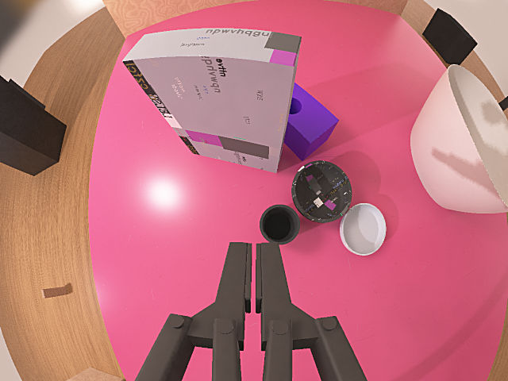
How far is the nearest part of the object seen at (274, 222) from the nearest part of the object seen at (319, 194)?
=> 0.007 metres
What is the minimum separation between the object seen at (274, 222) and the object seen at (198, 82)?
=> 0.052 metres
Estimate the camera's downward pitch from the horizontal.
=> 76°
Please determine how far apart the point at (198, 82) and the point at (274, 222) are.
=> 0.196 metres
